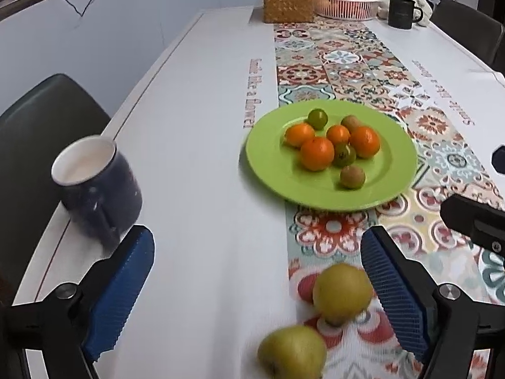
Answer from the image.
The big orange located at column 317, row 154 is staying where it is; to get the wicker box located at column 286, row 3 there, must it go farther from the camera or closer to it? Return JSON.
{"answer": "closer"}
To drag the big orange located at column 317, row 154 across to the wicker box located at column 286, row 3, does it go up or down in the image? Return JSON.
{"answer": "up"}
with the wicker box located at column 286, row 3 as reference, is the dark blue mug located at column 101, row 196 up or down in the image
Return JSON.
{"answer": "down"}
Relative to the dark blue mug, is the big orange located at column 317, row 154 on the left or the right in the image? Return JSON.
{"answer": "right"}
Which is it for the white basket located at column 356, row 5 to reach the dark blue mug: farther from the camera, or closer to it? Return JSON.
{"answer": "closer"}
Vertical direction only, in the image: which way is the white basket located at column 356, row 5 from the dark blue mug, up or down? Return JSON.
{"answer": "up"}
